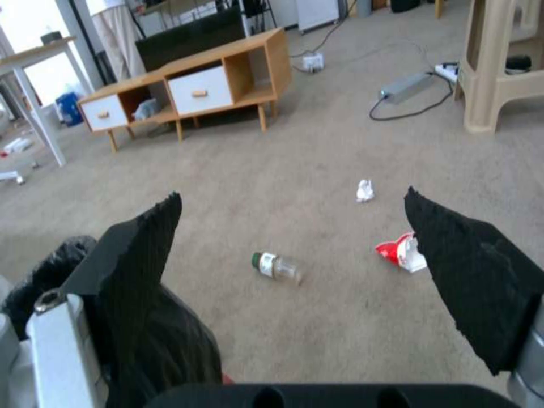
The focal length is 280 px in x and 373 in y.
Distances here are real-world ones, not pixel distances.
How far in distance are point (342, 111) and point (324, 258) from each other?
94.0cm

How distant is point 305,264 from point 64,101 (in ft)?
13.691

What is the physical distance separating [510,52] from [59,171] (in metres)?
3.154

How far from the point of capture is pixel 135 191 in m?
1.614

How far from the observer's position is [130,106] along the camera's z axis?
2.106 meters

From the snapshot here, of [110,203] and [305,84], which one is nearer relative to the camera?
[110,203]

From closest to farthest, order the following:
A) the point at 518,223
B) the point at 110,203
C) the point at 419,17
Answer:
1. the point at 518,223
2. the point at 110,203
3. the point at 419,17

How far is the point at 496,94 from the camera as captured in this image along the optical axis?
1007mm

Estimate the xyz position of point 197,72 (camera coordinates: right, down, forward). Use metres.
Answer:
(-0.465, -0.627, 1.757)

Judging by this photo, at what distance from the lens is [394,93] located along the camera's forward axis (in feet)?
4.816

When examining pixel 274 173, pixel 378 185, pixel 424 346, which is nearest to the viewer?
pixel 424 346

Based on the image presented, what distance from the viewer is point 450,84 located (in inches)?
56.41

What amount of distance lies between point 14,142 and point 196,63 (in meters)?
3.476

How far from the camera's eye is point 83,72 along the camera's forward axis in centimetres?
349.3

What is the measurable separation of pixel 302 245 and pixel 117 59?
254.3 centimetres

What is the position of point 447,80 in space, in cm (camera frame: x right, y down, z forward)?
(95.5, -49.8, 147.1)

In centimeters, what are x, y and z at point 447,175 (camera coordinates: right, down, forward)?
(62.2, -7.2, 95.9)

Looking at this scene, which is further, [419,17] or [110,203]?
[419,17]

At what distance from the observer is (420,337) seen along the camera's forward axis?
612 mm

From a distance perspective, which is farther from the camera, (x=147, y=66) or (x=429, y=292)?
(x=147, y=66)

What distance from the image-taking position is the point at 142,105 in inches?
81.08

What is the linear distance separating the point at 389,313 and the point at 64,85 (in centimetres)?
451.3

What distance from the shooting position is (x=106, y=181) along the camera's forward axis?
1.886m
